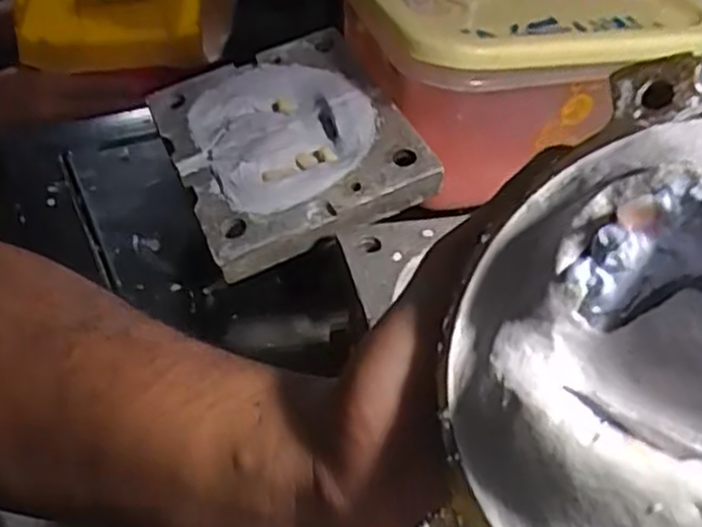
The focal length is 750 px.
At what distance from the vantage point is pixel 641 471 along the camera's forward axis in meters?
0.130

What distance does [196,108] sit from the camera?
0.394 m

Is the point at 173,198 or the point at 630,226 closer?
the point at 630,226

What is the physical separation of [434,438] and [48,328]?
0.142m

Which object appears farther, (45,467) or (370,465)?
(45,467)

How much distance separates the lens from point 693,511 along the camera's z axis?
126 mm

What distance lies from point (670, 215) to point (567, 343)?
3.2 cm

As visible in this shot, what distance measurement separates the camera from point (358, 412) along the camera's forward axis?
0.173 meters

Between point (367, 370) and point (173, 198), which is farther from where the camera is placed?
point (173, 198)

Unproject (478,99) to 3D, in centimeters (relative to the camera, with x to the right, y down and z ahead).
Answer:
(6.1, -7.8, 35.8)

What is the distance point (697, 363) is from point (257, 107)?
0.286 metres

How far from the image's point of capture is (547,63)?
1.135ft

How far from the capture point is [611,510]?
5.23 inches

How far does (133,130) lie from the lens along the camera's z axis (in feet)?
1.528

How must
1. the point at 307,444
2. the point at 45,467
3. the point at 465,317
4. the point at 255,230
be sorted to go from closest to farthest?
1. the point at 465,317
2. the point at 307,444
3. the point at 45,467
4. the point at 255,230

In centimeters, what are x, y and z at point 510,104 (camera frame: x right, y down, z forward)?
(7.6, -7.6, 36.2)

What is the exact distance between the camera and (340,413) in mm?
178

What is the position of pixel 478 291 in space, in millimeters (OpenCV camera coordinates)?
(28, 6, 165)

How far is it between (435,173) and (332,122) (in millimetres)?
64

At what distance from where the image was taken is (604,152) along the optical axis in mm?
159

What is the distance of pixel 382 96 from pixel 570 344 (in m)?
0.252

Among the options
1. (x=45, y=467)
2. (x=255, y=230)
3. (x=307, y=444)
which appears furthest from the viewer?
(x=255, y=230)

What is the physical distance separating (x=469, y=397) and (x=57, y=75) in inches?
25.10
